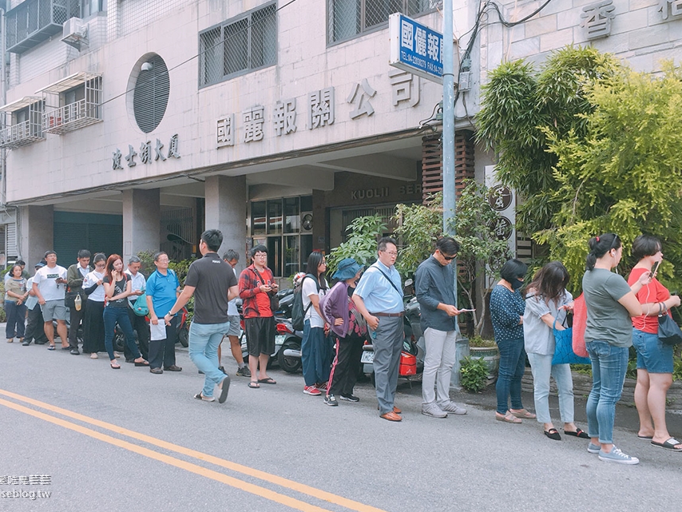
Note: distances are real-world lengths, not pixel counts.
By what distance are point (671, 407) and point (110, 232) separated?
2305 cm

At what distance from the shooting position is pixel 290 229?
1918 cm

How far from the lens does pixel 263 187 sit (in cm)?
1970

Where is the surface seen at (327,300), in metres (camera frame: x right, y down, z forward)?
(-0.15, 0.52, 7.38)

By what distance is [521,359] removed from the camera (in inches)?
254

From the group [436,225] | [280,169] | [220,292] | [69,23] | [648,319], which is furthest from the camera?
[69,23]

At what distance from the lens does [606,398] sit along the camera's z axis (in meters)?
5.13

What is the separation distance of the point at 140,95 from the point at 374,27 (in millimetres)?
7997

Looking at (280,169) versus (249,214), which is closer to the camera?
(280,169)

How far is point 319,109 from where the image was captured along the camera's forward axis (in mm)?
11894

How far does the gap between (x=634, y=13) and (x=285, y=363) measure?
671cm

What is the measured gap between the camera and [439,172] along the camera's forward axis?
34.0 ft

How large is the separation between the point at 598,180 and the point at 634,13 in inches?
100

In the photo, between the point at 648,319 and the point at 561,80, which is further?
the point at 561,80

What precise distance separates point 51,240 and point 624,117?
20.2 metres

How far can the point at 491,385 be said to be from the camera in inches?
328

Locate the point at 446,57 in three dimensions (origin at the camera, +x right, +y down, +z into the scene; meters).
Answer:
(1.40, -2.63, 8.45)

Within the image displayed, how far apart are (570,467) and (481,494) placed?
1.04m

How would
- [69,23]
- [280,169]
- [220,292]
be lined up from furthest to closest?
[69,23] → [280,169] → [220,292]

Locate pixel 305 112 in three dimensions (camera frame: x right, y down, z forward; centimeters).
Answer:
(-68, -275, 1222)

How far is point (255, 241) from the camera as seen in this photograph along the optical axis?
67.3 feet

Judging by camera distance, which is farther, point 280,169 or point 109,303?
point 280,169

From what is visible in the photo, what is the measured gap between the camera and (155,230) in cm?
1803
